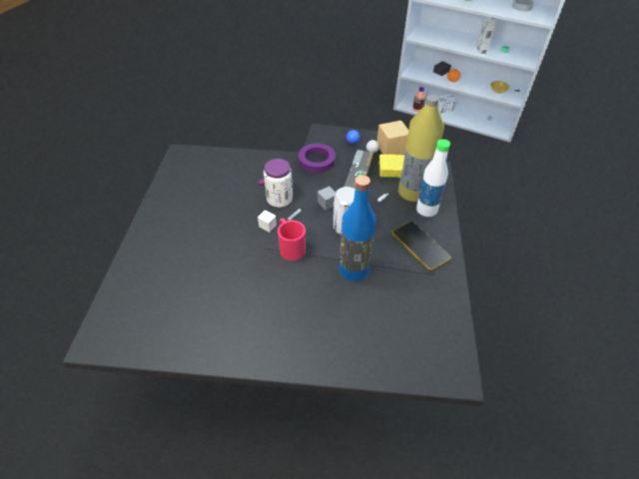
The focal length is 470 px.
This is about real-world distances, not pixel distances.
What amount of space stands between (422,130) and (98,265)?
149.4 cm

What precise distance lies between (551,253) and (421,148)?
115.0 centimetres

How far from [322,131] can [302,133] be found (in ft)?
3.46

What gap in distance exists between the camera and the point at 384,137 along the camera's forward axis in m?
1.44

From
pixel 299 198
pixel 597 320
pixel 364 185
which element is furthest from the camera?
pixel 597 320

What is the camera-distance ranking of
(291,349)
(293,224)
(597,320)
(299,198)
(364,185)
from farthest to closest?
(597,320)
(299,198)
(293,224)
(291,349)
(364,185)

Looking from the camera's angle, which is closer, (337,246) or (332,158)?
(337,246)

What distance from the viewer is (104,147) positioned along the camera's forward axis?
8.221ft

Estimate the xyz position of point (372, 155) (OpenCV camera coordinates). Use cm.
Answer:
(16.6, -26.2, 144.3)

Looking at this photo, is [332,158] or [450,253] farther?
[332,158]

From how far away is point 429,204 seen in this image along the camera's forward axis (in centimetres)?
127.2

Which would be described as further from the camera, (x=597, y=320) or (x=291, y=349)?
(x=597, y=320)

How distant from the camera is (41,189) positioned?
2287 mm

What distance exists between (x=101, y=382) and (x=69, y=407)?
0.393 feet

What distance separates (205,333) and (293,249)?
0.29m

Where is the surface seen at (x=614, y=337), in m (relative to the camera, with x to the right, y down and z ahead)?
(1.115, 0.372, 1.759)

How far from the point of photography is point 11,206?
7.246 feet

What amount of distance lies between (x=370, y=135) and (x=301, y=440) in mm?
1028

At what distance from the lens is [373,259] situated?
1.21 meters

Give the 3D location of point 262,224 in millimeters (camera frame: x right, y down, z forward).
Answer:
(-155, -42, 1260)

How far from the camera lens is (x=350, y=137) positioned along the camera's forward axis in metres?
1.49

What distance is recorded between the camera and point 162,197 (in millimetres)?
1358

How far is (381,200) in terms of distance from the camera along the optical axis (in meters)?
1.34
